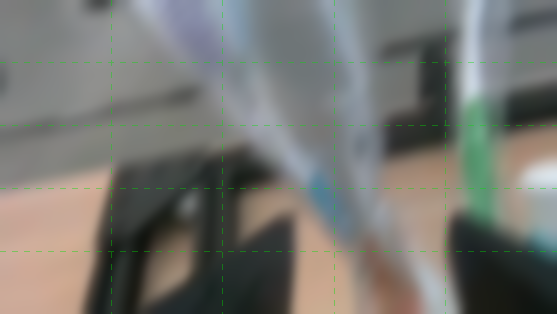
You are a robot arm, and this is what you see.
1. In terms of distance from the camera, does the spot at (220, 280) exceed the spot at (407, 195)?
no
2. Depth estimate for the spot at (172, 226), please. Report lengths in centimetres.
28.6 centimeters
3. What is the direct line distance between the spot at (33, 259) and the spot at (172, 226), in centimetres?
8.8 centimeters
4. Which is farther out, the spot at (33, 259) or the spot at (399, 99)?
the spot at (399, 99)
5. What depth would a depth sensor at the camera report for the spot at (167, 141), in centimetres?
190.3 centimeters
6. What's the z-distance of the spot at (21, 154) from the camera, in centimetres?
207.5 centimeters
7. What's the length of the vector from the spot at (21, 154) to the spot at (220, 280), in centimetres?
227.3 centimeters
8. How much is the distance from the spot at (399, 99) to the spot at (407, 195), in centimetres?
154.3 centimeters
